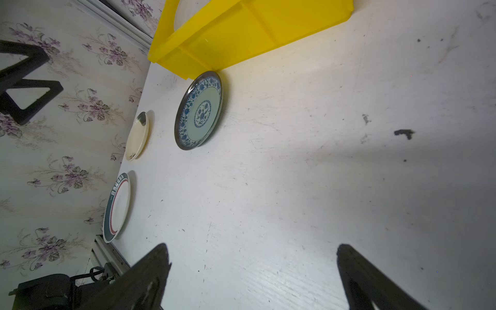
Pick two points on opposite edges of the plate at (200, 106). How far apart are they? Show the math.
Actual size ≈ 14.8 cm
Opposite edges: (185, 149), (213, 71)
Apparent size = √((213 - 185)² + (149 - 71)²) = 83 px
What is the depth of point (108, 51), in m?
0.661
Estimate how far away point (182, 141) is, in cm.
35.2
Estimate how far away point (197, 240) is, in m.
0.267
